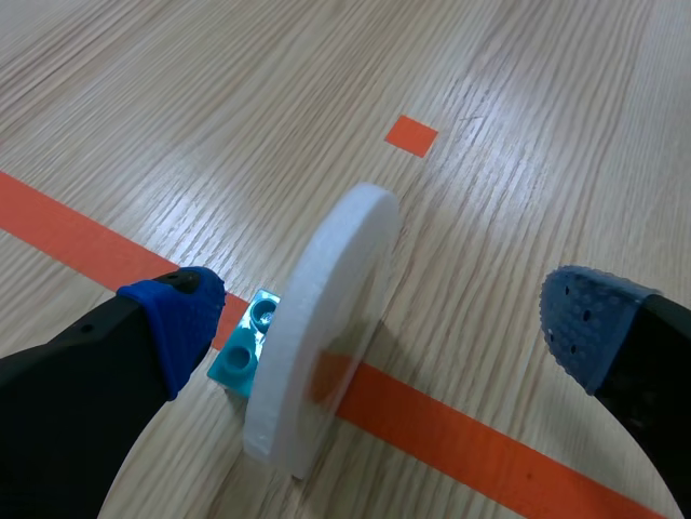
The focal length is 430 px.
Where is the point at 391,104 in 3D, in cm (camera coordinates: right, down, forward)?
(2.0, -7.7, 20.0)

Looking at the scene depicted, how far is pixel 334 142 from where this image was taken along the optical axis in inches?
7.40

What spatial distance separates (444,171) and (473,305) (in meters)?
0.062

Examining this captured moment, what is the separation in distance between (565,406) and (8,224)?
8.50 inches

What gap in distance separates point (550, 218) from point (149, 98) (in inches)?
7.32

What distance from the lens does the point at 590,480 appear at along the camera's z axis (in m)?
0.133

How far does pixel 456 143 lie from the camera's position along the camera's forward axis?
0.191 meters

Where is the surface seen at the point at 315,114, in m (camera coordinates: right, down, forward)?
(-0.016, -0.071, 0.195)

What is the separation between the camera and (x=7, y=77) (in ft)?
0.644

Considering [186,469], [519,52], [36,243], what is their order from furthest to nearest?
[519,52] → [36,243] → [186,469]

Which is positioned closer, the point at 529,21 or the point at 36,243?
the point at 36,243

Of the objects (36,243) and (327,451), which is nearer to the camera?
(327,451)

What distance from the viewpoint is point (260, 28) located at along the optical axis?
0.220 metres

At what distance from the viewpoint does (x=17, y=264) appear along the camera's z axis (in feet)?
0.511

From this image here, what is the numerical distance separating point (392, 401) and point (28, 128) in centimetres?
19.2

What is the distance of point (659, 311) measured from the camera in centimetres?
7.4

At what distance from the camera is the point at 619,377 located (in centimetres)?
8.3

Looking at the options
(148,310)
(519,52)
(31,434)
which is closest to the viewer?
(31,434)

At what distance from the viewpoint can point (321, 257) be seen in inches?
3.00

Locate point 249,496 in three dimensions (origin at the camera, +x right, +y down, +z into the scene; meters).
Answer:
(-0.030, 0.069, 0.127)

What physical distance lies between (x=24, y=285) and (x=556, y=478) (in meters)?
0.194

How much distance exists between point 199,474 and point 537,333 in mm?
123

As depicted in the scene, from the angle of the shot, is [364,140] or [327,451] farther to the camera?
[364,140]
